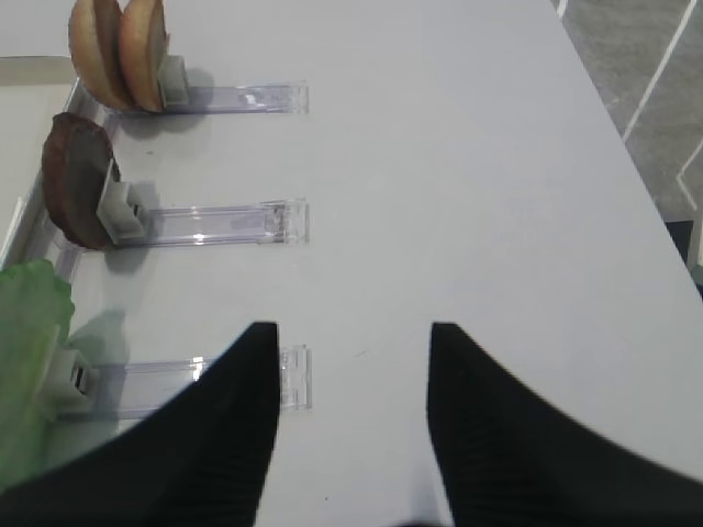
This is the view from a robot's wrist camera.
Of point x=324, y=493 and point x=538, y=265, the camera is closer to point x=324, y=493.
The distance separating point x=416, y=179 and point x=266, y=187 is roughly 4.6in.
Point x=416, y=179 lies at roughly 16.7in from the camera.
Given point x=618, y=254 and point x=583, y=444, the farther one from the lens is point x=618, y=254.
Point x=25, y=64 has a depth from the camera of 18.3in.
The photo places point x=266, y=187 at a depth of 16.2in.
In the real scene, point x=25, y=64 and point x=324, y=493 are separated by 17.0in, point to point.
